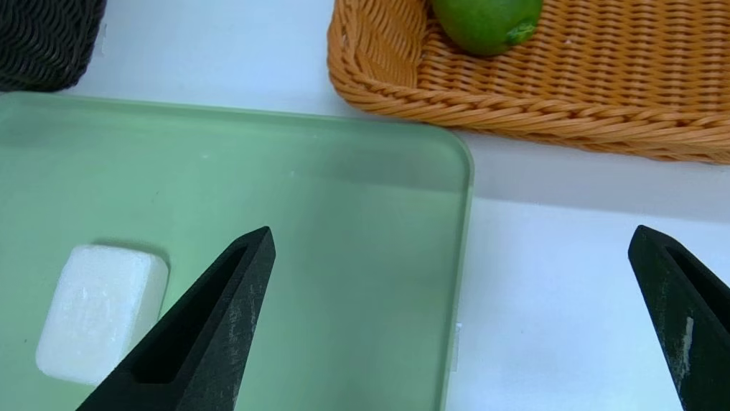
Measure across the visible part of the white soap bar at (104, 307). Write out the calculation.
True size ~ 8.6 cm
Edges: (81, 383), (123, 247)
Apparent size = sqrt((123 - 81)**2 + (383 - 247)**2) = 142 px
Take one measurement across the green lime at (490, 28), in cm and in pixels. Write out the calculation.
True size ~ 5.8 cm
Edges: (442, 28), (535, 28)
Apparent size = 535 - 442 = 93 px
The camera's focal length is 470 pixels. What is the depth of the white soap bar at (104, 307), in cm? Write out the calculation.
Depth = focal length * true size / apparent size = 470 * 8.6 / 142 = 28.5 cm
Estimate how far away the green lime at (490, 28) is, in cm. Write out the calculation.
Depth = focal length * true size / apparent size = 470 * 5.8 / 93 = 29.3 cm
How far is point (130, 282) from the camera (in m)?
0.292
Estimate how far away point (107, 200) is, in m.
0.337
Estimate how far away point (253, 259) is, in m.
0.103
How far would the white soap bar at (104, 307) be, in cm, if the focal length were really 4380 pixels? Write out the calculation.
Depth = focal length * true size / apparent size = 4380 * 8.6 / 142 = 265.3 cm
